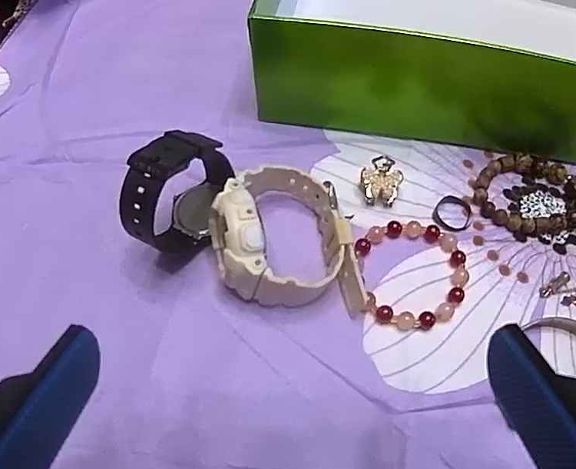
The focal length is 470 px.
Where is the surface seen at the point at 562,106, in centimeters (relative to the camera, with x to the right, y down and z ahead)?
(14.6, -6.5, 21.3)

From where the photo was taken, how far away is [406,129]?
0.253 m

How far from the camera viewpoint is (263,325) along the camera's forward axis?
0.207 metres

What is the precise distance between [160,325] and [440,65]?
0.180 meters

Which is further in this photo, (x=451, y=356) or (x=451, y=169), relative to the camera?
(x=451, y=169)

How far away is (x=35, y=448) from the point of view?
0.248 feet

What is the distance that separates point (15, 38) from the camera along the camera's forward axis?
1.078 feet

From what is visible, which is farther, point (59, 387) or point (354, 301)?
point (354, 301)

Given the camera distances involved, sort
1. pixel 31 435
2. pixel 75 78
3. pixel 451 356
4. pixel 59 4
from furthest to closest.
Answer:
1. pixel 59 4
2. pixel 75 78
3. pixel 451 356
4. pixel 31 435

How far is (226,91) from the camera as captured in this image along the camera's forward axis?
0.932ft

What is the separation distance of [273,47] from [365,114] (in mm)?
63

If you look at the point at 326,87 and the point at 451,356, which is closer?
the point at 451,356

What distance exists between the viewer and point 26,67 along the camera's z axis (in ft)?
1.008

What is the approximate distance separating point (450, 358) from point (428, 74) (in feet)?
0.445

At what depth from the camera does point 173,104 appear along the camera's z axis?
0.279 metres

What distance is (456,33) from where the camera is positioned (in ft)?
1.024

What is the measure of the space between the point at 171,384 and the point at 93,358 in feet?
0.308

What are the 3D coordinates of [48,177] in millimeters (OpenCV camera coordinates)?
(-142, -31, 252)

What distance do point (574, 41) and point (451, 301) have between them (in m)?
0.268

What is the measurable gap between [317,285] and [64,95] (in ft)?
0.728

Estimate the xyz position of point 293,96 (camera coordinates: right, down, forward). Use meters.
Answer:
(0.003, -0.074, 0.247)

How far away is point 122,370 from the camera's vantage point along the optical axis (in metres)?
0.196

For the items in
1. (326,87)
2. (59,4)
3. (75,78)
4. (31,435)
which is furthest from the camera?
(59,4)
